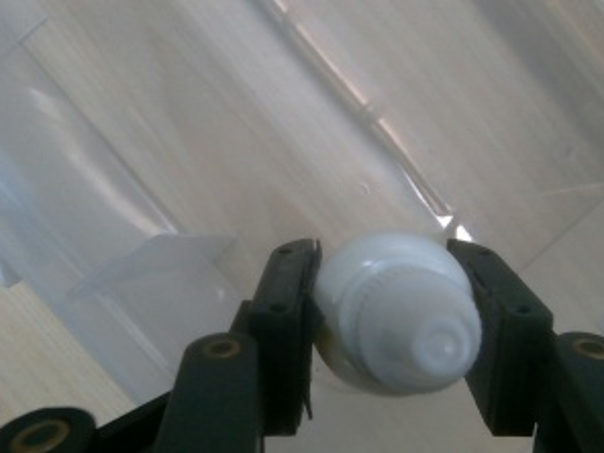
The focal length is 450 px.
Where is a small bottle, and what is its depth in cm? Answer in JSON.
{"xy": [396, 341], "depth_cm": 6.9}
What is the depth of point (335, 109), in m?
0.19
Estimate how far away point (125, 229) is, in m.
0.19
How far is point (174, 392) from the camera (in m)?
0.06
